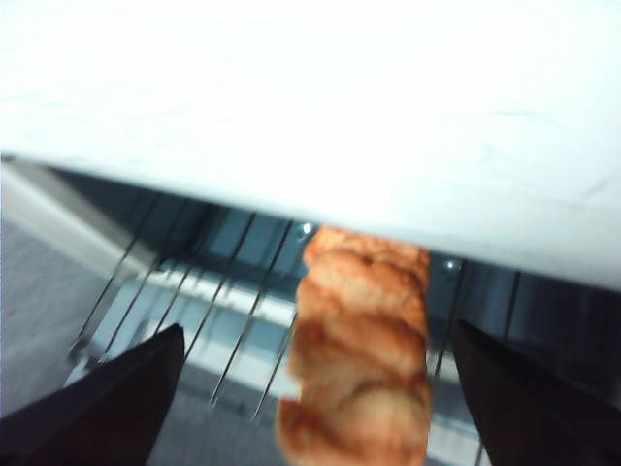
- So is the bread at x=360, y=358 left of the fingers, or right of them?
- right
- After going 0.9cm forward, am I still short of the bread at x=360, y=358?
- yep
